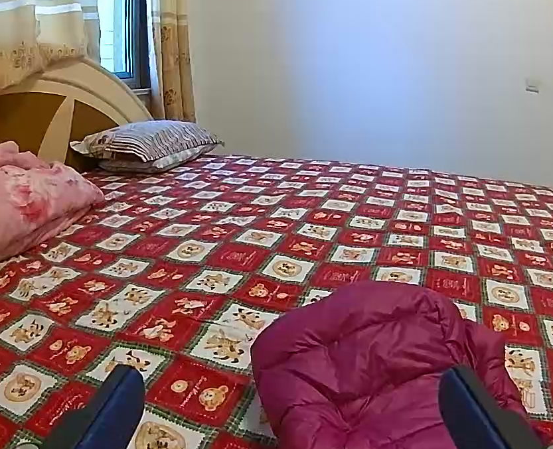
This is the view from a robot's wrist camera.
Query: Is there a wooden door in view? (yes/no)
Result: no
Query: distance from camera to the red-and-white checked bedspread located at (352,224)? Use a full sentence. It may not be in the frame, in which case answer skip.
Result: The camera is separated from the red-and-white checked bedspread located at (352,224) by 0.93 metres.
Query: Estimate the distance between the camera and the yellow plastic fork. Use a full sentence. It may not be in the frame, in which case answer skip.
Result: skip
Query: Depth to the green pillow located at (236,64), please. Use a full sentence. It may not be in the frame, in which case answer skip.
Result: skip
Query: Looking at this photo, what's the depth of the surface at (471,32)? Use a full sentence.
Result: The depth of the surface at (471,32) is 2.01 metres.
Query: Give the pixel coordinates of a striped pillow. It may not be in the frame, in which case answer skip.
Result: (153,141)
